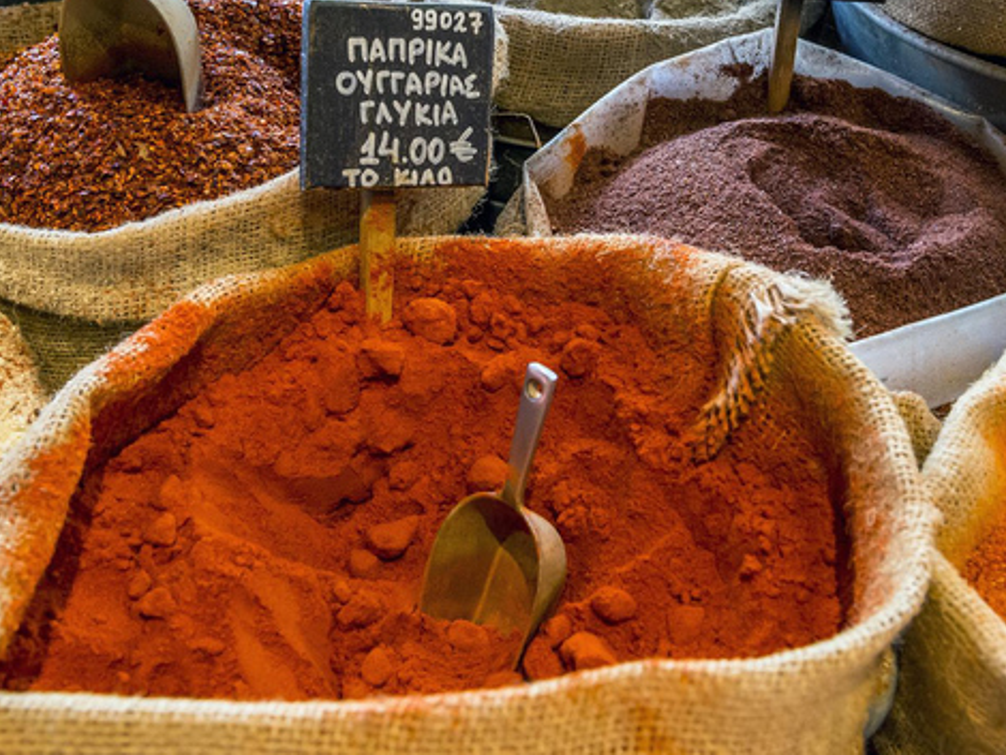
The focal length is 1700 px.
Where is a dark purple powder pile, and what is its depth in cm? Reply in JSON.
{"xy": [827, 197], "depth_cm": 145.5}
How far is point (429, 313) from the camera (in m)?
1.230
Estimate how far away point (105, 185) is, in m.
1.348
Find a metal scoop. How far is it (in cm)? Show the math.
Position in the image: (501, 542)
Edge pixels: (482, 623), (542, 366)
Span in pixels = √((542 - 482)² + (623 - 366)²) = 264 px
Physical span ≈ 17.3 cm
Distance = focal length · physical span / span in pixels = 1700 · 17.3 / 264 = 111.4 cm
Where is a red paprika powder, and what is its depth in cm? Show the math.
Position in the image: (379, 473)
Edge pixels: (58, 550), (829, 460)
Span in pixels = √((829 - 58)² + (550 - 460)²) = 776 px
Physical span ≈ 52.6 cm
Distance = focal length · physical span / span in pixels = 1700 · 52.6 / 776 = 115.2 cm
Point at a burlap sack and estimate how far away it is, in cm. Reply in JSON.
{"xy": [112, 255], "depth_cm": 126.4}
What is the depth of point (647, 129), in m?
1.576
